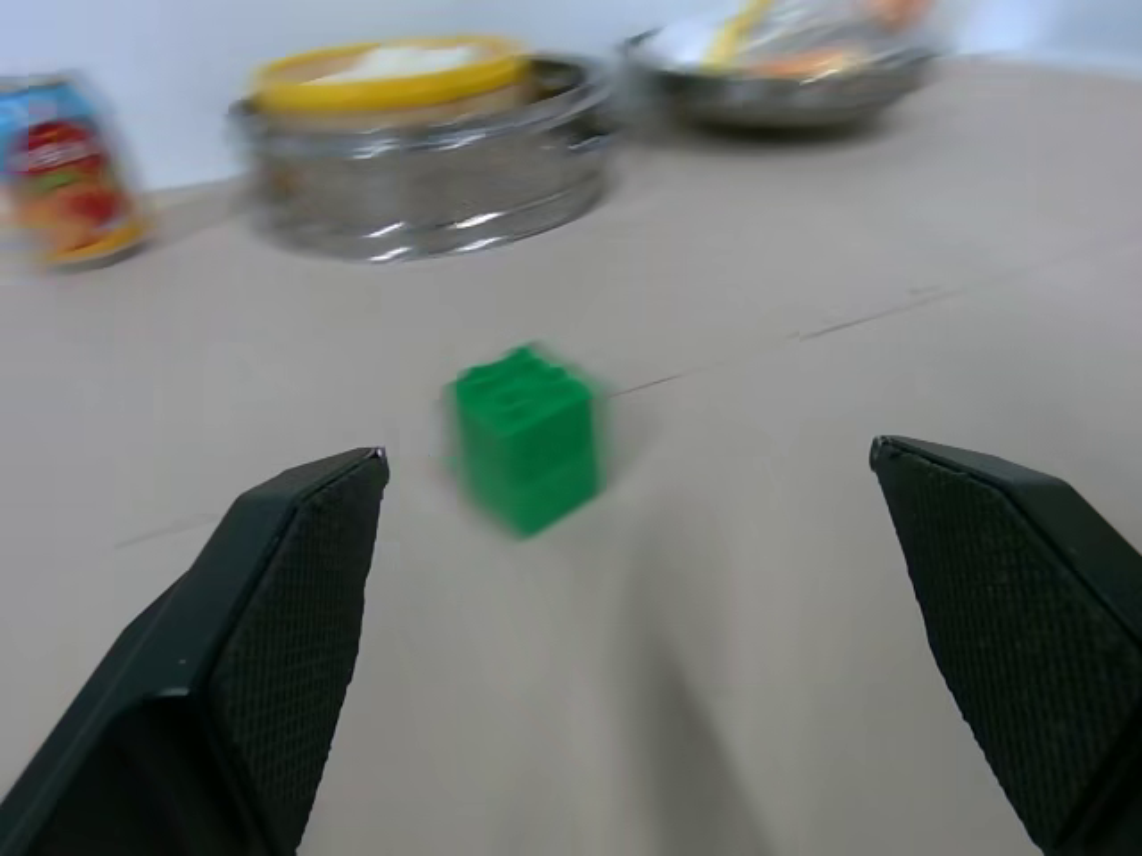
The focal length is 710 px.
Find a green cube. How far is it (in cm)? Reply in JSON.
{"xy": [521, 409], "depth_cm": 18.6}
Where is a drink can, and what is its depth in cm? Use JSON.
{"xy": [77, 209], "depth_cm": 36.5}
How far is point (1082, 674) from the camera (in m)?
0.062
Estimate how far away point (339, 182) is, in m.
0.357
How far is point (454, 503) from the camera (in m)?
0.221
